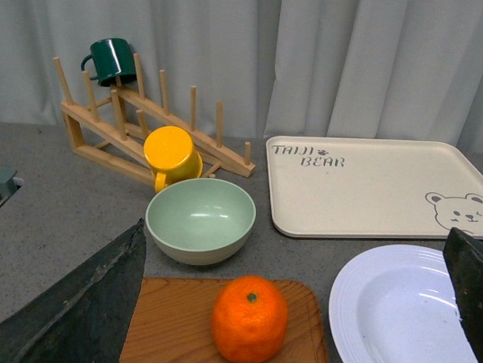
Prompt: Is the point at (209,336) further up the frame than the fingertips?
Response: no

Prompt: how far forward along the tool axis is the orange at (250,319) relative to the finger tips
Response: 12.2 cm

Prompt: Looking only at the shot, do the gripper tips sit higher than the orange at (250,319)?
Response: yes

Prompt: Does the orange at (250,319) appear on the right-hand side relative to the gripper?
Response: no

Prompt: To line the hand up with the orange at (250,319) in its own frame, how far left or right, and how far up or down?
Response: left: 1.8 cm, then down: 19.2 cm

